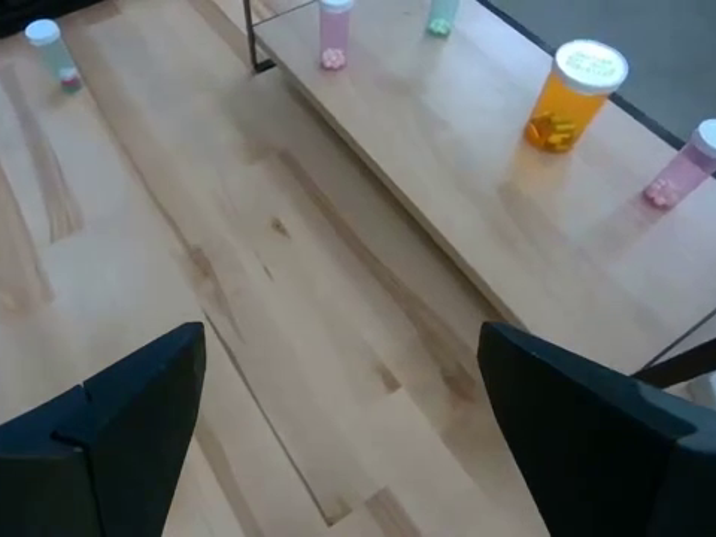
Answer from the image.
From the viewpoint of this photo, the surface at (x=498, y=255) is 32.9 cm away.
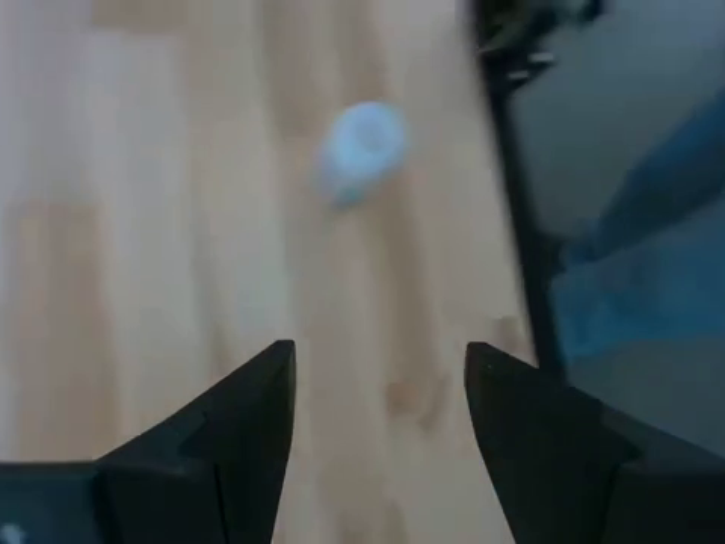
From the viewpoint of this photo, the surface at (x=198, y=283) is 24.9 cm away.
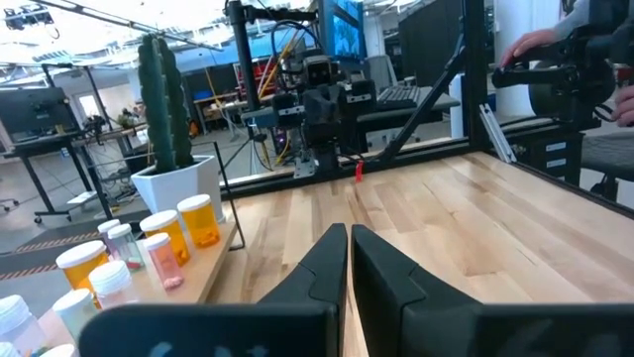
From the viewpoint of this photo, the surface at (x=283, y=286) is 6.5 cm away.
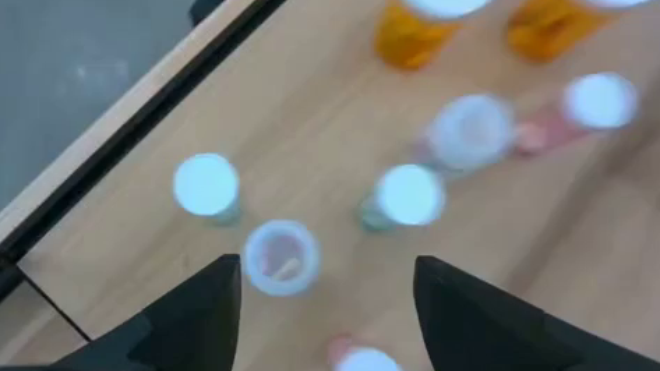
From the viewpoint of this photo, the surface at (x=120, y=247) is 22.9 cm away.
